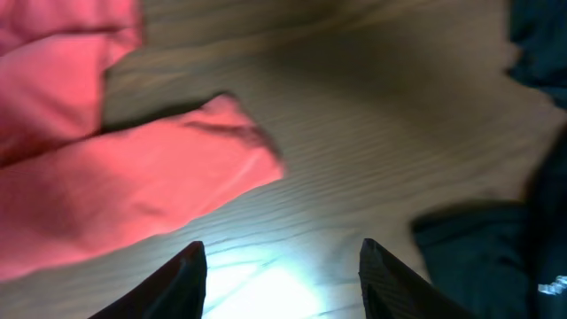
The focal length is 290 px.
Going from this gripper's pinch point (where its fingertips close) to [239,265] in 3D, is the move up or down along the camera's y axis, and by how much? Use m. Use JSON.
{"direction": "down", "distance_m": 0.062}

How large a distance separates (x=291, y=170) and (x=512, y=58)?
0.24 meters

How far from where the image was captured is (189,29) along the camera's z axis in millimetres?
251

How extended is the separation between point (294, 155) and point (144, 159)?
5.10 inches

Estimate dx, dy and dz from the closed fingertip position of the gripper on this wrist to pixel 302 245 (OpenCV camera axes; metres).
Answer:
(0.020, 0.045, 0.168)

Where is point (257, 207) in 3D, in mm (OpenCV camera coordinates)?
(-21, 45, 260)

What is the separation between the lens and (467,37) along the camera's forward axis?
267 millimetres

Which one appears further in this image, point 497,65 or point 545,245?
point 497,65

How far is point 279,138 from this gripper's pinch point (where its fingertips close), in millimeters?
172

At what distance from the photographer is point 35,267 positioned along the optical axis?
0.25 m

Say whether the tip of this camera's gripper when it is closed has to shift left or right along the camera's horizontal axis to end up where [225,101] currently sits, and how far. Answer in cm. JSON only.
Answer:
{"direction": "left", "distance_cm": 4.8}

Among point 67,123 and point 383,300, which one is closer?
point 383,300

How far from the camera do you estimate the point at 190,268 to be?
0.258 ft

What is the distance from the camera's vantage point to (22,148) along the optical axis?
0.803ft

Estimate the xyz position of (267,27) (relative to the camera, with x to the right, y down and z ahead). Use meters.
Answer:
(-0.012, -0.116, 0.255)

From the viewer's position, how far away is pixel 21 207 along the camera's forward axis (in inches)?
9.52

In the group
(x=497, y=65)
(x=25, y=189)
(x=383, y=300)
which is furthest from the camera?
(x=497, y=65)

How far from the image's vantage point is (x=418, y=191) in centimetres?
26.9

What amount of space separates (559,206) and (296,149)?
0.24 metres

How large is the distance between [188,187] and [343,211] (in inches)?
5.52

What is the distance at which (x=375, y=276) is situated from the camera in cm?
8.0

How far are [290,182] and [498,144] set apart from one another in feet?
0.67

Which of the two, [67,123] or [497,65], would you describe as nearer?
[67,123]

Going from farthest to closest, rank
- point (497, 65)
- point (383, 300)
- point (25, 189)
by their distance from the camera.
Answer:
1. point (497, 65)
2. point (25, 189)
3. point (383, 300)

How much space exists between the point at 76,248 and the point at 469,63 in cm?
39.5

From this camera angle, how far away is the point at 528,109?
0.27 metres

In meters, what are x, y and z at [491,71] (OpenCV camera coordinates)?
(0.199, -0.082, 0.270)
